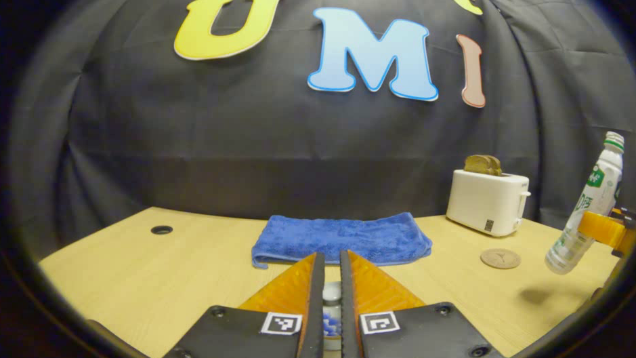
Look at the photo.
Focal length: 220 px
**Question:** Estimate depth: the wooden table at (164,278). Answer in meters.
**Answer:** 0.266 meters.

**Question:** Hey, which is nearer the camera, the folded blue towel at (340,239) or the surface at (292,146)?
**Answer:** The folded blue towel at (340,239).

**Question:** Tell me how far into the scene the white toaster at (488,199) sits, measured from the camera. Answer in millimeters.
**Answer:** 436 millimeters.

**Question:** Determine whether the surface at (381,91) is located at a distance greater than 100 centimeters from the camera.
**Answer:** No.

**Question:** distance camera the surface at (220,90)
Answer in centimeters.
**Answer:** 49.7 centimeters.

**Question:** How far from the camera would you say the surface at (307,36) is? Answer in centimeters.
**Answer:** 48.7 centimeters.

